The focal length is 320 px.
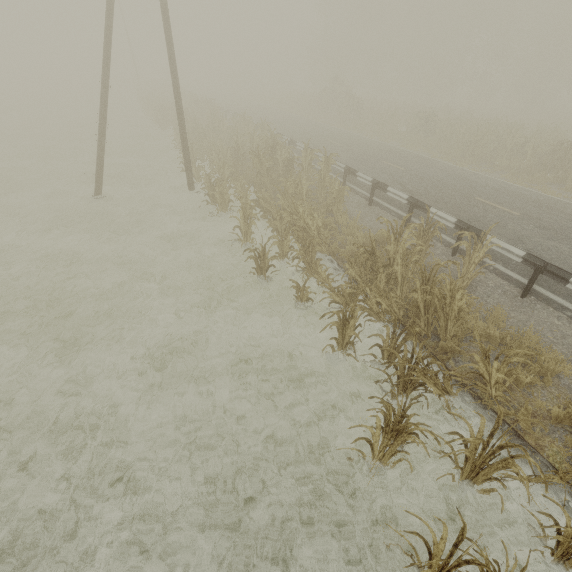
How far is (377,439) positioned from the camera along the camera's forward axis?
14.8 ft

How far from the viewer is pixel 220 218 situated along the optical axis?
1209 centimetres

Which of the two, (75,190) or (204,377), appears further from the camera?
(75,190)

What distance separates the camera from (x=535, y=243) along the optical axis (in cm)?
962

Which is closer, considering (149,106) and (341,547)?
(341,547)

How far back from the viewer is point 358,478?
5101 millimetres

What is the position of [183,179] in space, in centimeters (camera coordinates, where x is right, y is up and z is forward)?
(-531, 552, 1613)

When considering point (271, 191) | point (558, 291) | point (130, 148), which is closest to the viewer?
point (558, 291)

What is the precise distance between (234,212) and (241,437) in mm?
9541

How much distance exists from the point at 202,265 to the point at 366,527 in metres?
7.60

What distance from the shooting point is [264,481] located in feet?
16.4

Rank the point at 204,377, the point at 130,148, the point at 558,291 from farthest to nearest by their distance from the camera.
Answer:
the point at 130,148, the point at 558,291, the point at 204,377

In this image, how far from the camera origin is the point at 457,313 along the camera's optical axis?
604 centimetres

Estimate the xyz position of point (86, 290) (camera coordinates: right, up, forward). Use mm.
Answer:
(-5490, -112, 8608)

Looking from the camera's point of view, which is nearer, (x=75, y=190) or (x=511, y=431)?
(x=511, y=431)

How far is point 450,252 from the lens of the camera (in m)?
9.47

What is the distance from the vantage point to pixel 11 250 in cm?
997

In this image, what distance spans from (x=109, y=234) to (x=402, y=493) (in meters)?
11.3

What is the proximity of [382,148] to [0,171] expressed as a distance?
2177 cm

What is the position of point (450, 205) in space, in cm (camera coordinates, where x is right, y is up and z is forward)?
(606, 300, 1195)

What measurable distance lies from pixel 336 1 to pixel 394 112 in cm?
2716

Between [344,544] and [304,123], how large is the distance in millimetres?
28399

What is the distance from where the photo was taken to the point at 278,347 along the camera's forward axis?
23.7 ft
